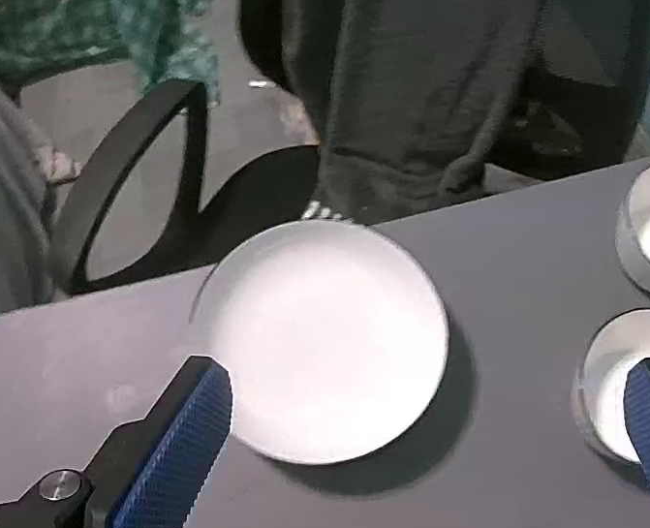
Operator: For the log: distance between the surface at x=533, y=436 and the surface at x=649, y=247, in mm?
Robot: About 187 mm.
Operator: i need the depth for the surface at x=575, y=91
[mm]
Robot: 535 mm from the camera.
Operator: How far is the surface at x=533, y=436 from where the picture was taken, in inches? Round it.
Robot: About 15 in from the camera.
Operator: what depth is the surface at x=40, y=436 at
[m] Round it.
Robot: I'd say 0.41 m.
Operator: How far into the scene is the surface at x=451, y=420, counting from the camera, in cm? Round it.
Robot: 40 cm, roughly.
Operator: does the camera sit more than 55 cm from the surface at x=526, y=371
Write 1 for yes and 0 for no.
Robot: 0
